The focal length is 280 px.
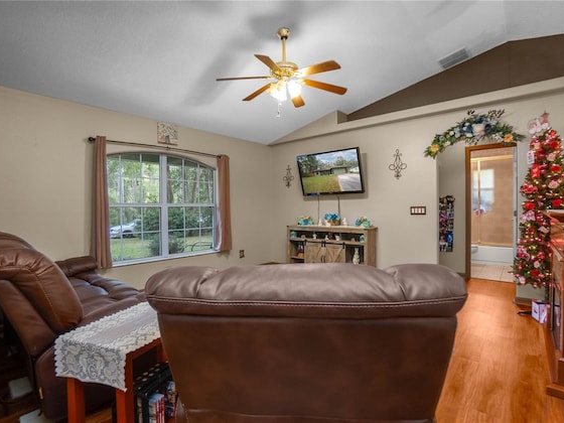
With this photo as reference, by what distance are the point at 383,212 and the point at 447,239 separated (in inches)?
59.3

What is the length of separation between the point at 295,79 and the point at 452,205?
3848 mm

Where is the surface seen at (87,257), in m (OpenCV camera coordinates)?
(-2.32, 0.55, 3.43)

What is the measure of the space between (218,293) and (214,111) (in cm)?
390

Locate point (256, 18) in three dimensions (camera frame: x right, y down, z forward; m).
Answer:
(-0.24, -1.83, 2.65)

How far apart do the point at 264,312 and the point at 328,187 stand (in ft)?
14.1

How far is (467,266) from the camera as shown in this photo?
466 cm

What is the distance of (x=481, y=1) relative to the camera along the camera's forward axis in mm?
2705

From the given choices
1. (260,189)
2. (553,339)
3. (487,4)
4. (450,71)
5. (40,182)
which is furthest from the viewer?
(260,189)

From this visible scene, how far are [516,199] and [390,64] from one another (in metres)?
2.40

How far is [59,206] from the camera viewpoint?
3441 mm

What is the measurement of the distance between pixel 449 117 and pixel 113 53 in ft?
13.8

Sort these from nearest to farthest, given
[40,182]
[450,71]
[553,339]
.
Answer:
1. [553,339]
2. [40,182]
3. [450,71]

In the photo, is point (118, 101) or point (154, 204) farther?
point (154, 204)

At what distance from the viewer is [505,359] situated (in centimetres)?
211

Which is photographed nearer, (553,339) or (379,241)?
(553,339)

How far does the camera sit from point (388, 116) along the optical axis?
14.1 feet

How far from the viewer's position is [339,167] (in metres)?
4.70

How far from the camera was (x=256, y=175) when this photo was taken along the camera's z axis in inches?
220

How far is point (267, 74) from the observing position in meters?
3.60

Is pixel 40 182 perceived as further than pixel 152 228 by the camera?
No

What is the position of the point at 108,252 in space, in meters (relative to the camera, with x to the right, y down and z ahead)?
(-2.20, 0.52, 3.64)

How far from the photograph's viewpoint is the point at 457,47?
3431 millimetres
